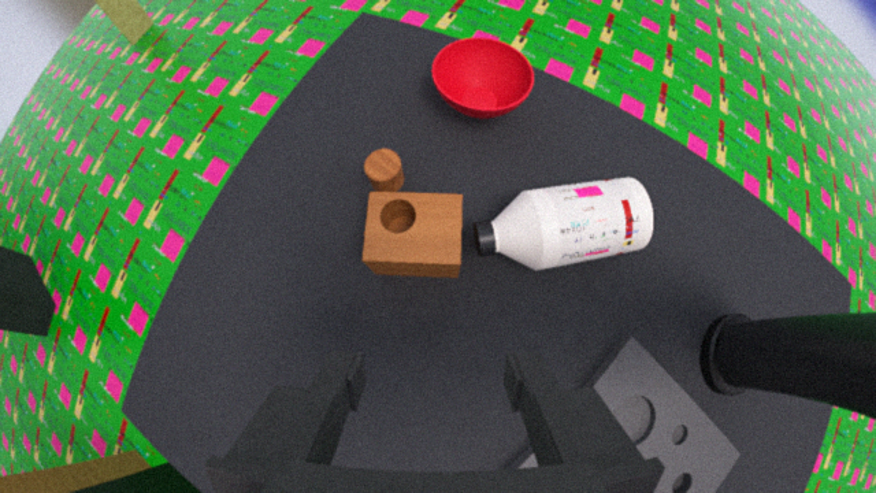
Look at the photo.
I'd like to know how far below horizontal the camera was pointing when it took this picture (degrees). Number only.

75

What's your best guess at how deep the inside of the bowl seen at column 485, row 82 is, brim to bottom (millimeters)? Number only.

50

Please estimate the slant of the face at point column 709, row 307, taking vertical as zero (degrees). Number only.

90

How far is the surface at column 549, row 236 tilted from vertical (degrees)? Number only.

63

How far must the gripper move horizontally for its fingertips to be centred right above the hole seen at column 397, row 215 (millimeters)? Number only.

114

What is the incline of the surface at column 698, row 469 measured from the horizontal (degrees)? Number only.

1

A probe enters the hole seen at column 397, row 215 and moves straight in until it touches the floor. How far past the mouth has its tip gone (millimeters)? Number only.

41

